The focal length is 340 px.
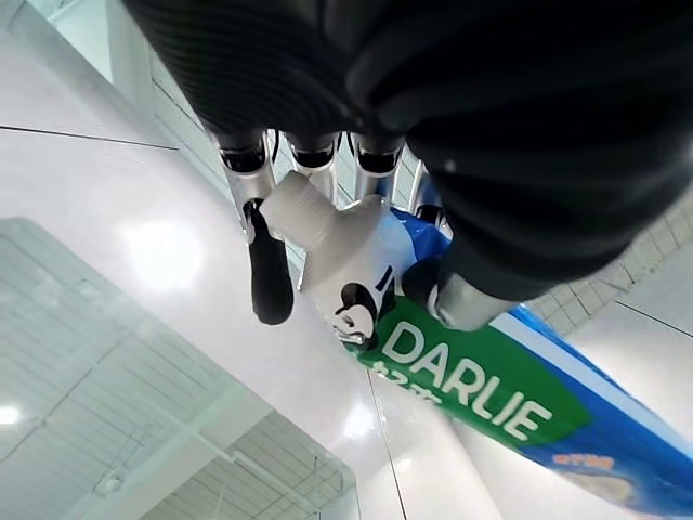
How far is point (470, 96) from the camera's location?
0.170 ft

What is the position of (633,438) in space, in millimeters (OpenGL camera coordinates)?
(94, -53, -114)

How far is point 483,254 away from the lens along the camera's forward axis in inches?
2.68

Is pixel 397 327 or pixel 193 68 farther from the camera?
pixel 397 327

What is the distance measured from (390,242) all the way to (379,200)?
14mm

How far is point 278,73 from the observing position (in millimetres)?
63

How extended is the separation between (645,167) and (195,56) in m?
0.074

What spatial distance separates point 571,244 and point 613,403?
0.091m

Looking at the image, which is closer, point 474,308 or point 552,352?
point 474,308

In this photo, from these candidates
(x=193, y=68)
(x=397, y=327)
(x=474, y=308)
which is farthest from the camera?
(x=397, y=327)

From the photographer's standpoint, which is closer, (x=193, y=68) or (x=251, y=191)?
(x=193, y=68)

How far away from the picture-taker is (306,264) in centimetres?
9.9

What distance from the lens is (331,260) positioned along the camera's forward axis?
9.5cm

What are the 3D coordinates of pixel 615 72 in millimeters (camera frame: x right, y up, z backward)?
(33, 26, -43)

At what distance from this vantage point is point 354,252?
0.311ft

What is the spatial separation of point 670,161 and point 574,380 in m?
0.087

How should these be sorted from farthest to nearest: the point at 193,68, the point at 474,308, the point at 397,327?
the point at 397,327
the point at 474,308
the point at 193,68

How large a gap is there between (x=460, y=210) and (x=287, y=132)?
0.150 feet

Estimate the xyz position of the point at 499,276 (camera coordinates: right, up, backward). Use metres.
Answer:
(0.030, 0.001, -0.071)

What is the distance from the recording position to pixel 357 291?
9.7 cm

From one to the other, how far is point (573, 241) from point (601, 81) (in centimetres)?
2.4

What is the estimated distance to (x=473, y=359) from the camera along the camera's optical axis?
0.371 feet

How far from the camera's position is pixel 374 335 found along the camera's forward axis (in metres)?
0.110
